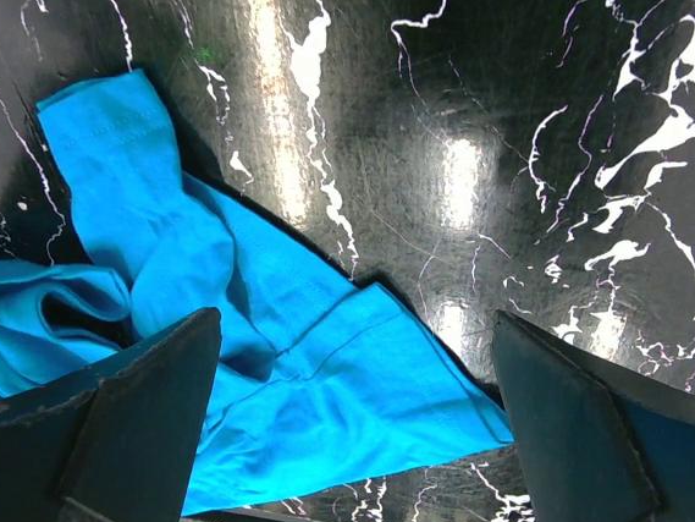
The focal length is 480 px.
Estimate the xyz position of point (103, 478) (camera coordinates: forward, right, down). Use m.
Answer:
(0.084, -0.043, 0.038)

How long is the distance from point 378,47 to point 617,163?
9.1cm

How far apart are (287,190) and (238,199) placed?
2.4 centimetres

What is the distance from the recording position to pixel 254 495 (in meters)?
0.35

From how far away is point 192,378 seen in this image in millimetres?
126

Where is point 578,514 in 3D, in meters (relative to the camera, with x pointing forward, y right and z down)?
(0.090, 0.044, 0.049)

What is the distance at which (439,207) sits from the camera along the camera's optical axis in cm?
18.7

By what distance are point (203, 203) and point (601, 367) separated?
16.1 cm

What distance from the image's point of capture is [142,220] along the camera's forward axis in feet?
0.68

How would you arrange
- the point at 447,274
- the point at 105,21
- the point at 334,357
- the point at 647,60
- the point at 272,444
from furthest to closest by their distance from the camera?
the point at 272,444 → the point at 334,357 → the point at 447,274 → the point at 105,21 → the point at 647,60

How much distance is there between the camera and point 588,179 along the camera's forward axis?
167 millimetres

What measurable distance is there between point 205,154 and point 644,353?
0.21 metres

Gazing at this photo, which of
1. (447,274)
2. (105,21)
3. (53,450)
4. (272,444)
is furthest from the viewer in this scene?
(272,444)

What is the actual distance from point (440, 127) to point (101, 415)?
0.14m

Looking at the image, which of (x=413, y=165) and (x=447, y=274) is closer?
(x=413, y=165)

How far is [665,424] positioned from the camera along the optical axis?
0.07 meters

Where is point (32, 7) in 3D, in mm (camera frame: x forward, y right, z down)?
(173, -114, -91)

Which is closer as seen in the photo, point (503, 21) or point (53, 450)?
point (53, 450)

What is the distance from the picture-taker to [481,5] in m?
0.14

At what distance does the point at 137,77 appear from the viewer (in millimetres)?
175

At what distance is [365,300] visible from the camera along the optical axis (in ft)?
0.72

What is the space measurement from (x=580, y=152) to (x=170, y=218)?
16.2cm

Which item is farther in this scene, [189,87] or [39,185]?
[39,185]
